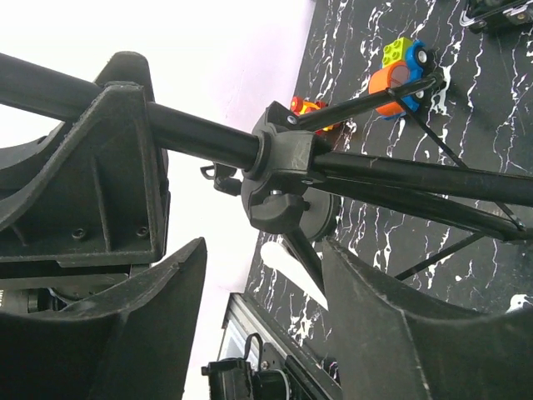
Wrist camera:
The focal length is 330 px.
Looking at this frame, should the TCP go left to align with the plastic toy car near (405,57)? no
Please estimate how far the plastic toy car near (405,57) lies ahead of the gripper tips along its pointing axis. Give it in centimeters. 32.7 cm
